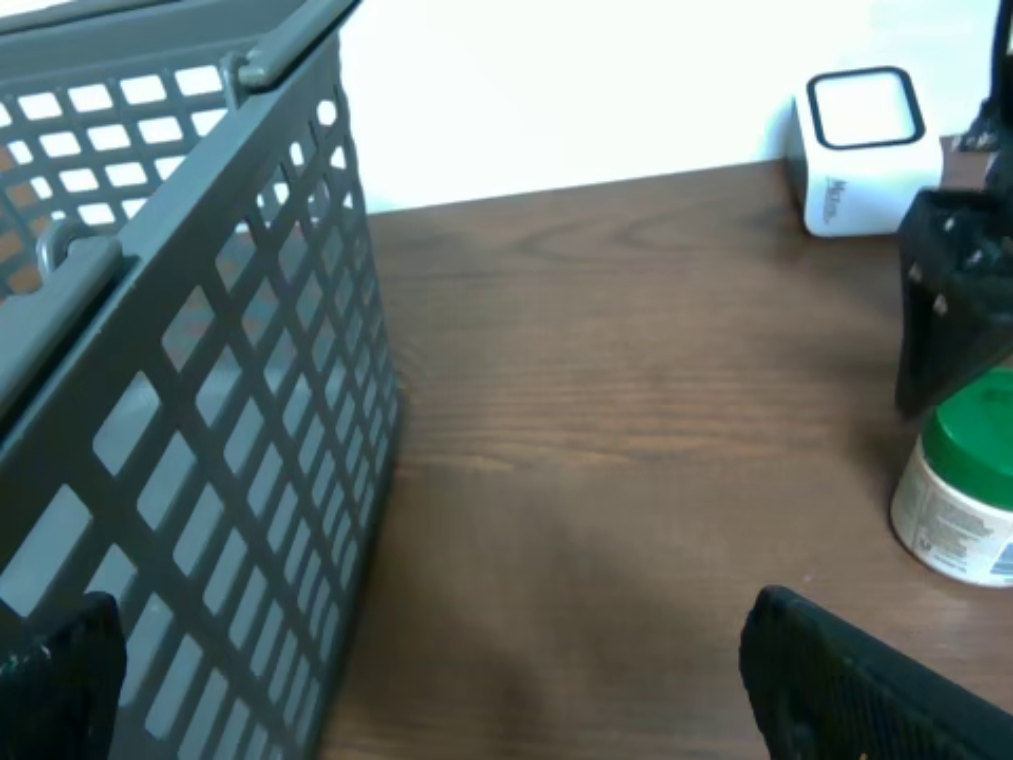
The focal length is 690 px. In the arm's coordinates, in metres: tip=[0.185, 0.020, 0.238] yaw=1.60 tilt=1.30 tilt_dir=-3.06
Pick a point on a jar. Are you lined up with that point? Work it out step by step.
Jar: pixel (997, 499)
Spot straight below the gripper: below the picture
Offset right in the picture ≈ 0.209 m
Offset up in the picture ≈ 0.132 m
Picture right, in the arm's axes = (cos(yaw), sin(yaw)) = (cos(1.60), sin(1.60)) = (-0.029, 1.000)
Picture up, in the arm's axes = (-sin(yaw), cos(yaw)) = (-1.000, -0.029)
Move = offset right * picture right + offset up * picture up = 0.209 * (-0.029, 1.000) + 0.132 * (-1.000, -0.029) = (-0.138, 0.205) m
Target = tip + move = (0.185, 0.020) + (-0.138, 0.205) = (0.047, 0.225) m
Distance to move = sqrt((-0.138)^2 + 0.205^2) = 0.247 m
Lined up (within 0.02 m)? 0.247 >= 0.02, so no
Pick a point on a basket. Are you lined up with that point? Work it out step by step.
Basket: pixel (77, 389)
Spot straight below the gripper: below the picture
Offset right in the picture ≈ -0.070 m
Offset up in the picture ≈ 0.050 m
Picture right, in the arm's axes = (cos(yaw), sin(yaw)) = (cos(1.60), sin(1.60)) = (-0.029, 1.000)
Picture up, in the arm's axes = (-sin(yaw), cos(yaw)) = (-1.000, -0.029)
Move = offset right * picture right + offset up * picture up = -0.070 * (-0.029, 1.000) + 0.050 * (-1.000, -0.029) = (-0.048, -0.071) m
Target = tip + move = (0.185, 0.020) + (-0.048, -0.071) = (0.137, -0.051) m
Distance to move = sqrt((-0.048)^2 + (-0.071)^2) = 0.086 m
Lined up (within 0.02 m)? 0.086 >= 0.02, so no
